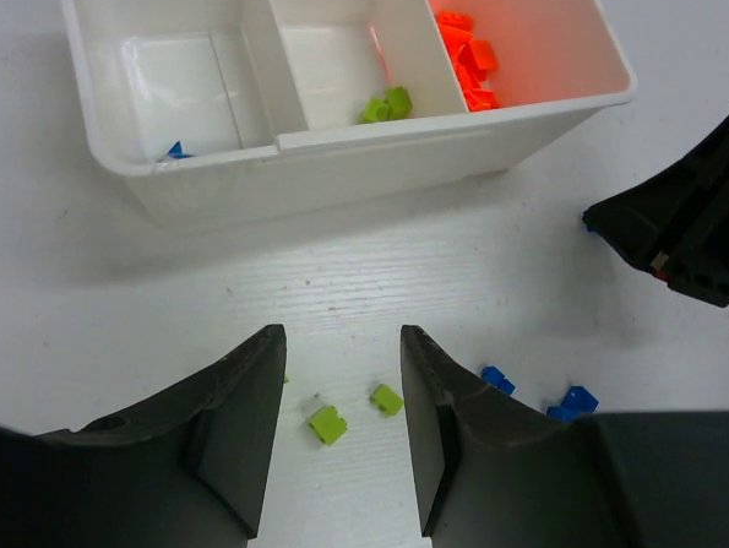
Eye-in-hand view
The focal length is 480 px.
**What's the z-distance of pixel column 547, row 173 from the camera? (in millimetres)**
346

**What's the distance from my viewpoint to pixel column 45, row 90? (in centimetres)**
26.2

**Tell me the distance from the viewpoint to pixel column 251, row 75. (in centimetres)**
29.4

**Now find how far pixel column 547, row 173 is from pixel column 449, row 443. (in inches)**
12.3

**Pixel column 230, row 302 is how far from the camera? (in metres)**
0.260

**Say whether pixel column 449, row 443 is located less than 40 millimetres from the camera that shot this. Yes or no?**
no

